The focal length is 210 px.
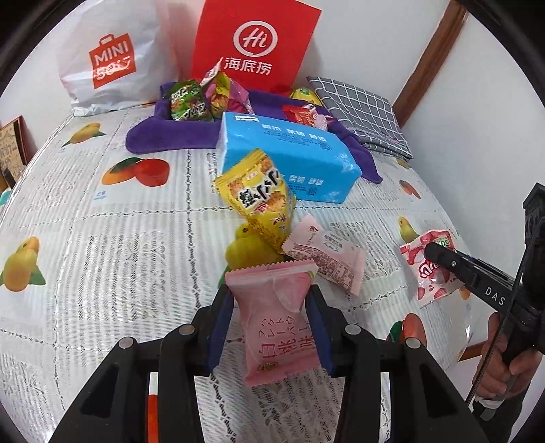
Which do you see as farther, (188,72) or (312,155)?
(188,72)

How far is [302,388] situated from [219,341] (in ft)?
0.288

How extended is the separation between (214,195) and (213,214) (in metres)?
0.025

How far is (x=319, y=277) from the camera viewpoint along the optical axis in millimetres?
175

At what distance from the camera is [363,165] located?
1.010ft

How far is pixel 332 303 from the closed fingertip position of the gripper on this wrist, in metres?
0.067

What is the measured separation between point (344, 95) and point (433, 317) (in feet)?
1.825

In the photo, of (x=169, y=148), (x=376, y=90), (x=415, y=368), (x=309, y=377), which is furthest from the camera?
(x=376, y=90)

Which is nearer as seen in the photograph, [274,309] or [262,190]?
[274,309]

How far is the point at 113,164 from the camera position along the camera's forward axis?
190mm

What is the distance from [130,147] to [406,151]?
66.7 centimetres

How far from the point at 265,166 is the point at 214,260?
8.2cm

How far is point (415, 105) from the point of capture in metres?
0.505

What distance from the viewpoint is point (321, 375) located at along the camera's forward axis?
0.417 feet

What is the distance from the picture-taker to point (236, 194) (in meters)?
0.173

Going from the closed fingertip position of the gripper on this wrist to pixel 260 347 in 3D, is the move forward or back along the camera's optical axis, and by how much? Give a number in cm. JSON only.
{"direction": "back", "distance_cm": 3.0}

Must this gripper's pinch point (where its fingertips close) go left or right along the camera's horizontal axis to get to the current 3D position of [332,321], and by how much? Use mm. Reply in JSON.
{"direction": "right", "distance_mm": 27}

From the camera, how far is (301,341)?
0.341 ft

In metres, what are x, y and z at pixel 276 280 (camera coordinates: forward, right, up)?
(0.107, 0.004, -0.023)

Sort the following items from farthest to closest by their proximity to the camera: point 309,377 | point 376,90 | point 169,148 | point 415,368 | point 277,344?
point 376,90 > point 169,148 > point 309,377 > point 277,344 > point 415,368

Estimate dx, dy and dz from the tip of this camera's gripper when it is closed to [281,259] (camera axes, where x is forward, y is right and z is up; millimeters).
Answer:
(48, 12, 15)

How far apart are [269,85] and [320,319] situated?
0.455 metres

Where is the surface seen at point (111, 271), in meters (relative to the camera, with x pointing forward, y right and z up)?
(0.127, -0.122, -0.027)

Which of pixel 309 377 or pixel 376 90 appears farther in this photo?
pixel 376 90

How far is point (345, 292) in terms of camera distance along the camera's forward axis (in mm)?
173

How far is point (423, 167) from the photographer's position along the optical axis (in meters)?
0.560

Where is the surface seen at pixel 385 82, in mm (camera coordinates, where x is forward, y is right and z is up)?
(480, 394, 517)
